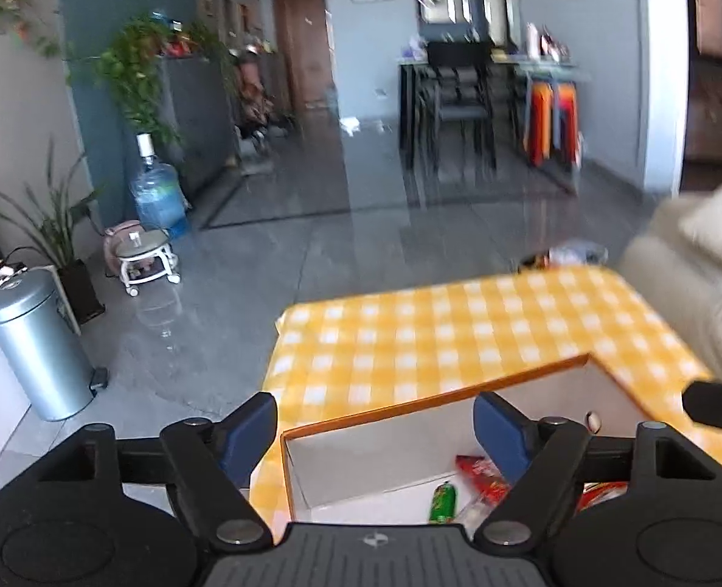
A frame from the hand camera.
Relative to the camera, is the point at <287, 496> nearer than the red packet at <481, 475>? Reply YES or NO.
YES

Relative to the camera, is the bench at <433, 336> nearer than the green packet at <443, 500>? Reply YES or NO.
NO

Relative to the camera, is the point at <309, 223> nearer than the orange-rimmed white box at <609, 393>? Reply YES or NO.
NO

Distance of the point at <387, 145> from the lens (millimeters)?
3588 millimeters, roughly.

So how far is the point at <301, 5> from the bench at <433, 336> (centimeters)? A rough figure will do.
About 559 centimeters.

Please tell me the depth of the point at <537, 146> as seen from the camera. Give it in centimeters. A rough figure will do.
It's about 254 centimeters away.

